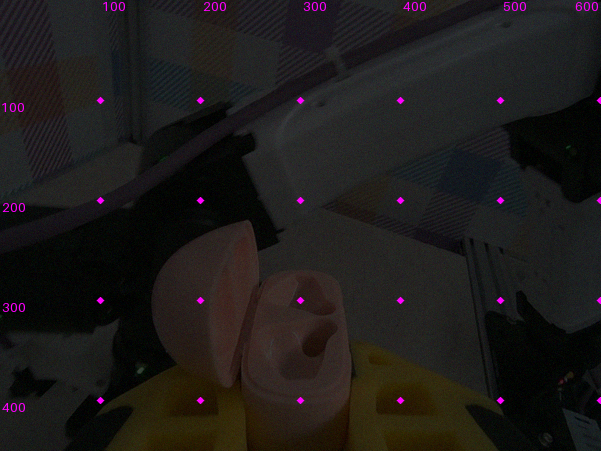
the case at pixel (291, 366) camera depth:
71 millimeters
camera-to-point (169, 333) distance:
61 millimeters
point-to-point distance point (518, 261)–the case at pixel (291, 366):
758 millimeters
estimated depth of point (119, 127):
782 millimeters
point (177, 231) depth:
157 millimeters
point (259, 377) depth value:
62 millimeters
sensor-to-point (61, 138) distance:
644 millimeters
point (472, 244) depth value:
715 millimeters
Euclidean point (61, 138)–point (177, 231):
626 millimeters
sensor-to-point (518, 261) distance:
696 millimeters
